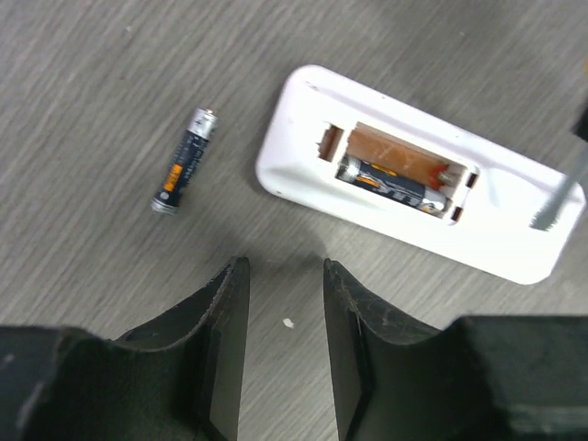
**Question:** am i right that the white remote at (x=515, y=229) is further from camera than point (x=372, y=299)
[A] No [B] Yes
**Answer:** [B] Yes

**Question:** am i right that the loose battery at (x=185, y=161) is further from camera than point (x=381, y=302)
[A] No [B] Yes
**Answer:** [B] Yes

**Question:** What is the distance between the loose battery at (x=185, y=161) and the white remote at (x=515, y=229), measured point to point?
[A] 134 millimetres [B] 33 millimetres [C] 67 millimetres
**Answer:** [A] 134 millimetres

